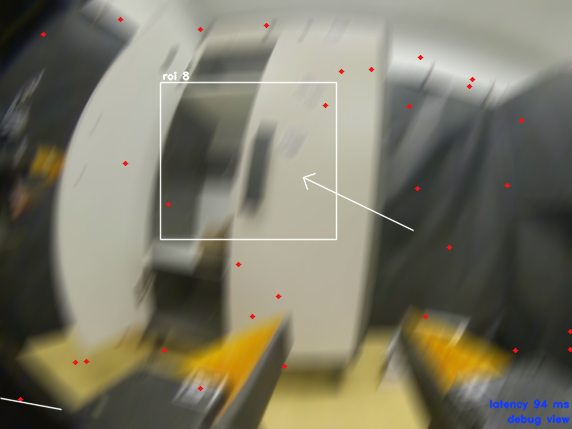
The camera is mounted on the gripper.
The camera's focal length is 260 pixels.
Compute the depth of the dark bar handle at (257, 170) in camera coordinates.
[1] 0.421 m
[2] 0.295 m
1
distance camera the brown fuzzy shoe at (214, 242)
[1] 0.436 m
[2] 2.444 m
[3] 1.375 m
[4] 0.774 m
1
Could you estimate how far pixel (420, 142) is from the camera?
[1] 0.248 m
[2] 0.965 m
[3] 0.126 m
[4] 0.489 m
2
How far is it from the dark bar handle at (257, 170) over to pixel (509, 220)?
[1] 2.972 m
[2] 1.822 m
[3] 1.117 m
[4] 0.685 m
3
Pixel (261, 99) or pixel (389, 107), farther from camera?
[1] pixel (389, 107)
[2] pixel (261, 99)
1
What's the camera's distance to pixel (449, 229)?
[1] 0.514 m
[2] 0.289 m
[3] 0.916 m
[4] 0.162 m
3
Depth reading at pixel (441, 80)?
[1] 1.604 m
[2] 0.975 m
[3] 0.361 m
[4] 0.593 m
2
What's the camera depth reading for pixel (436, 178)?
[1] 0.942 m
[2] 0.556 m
1
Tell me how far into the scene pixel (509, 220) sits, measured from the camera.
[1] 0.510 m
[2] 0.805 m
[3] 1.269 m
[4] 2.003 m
2
